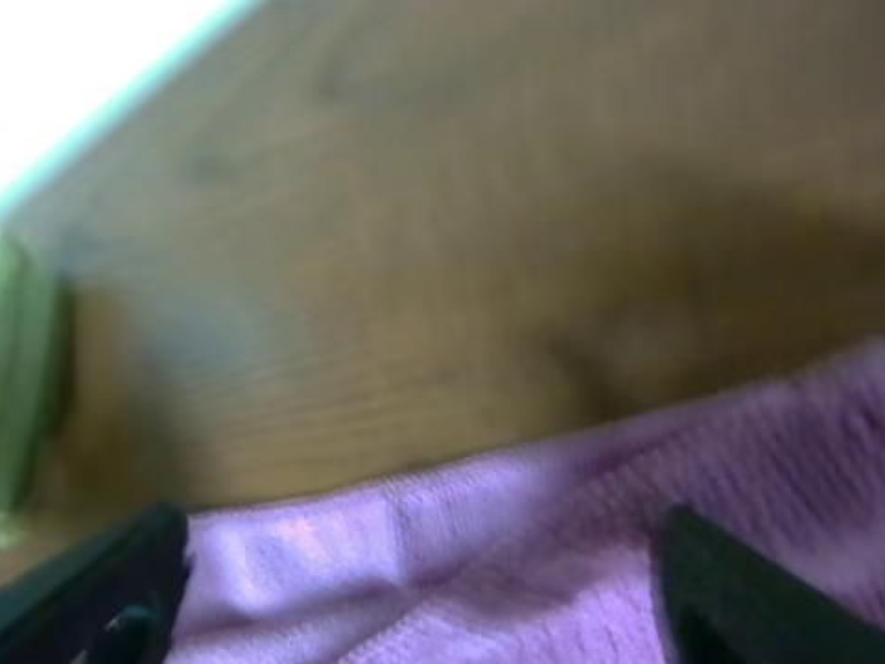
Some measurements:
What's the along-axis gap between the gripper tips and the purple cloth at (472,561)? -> 5.1 cm
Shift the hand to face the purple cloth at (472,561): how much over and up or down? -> 1.5 cm to the right / 5.5 cm down
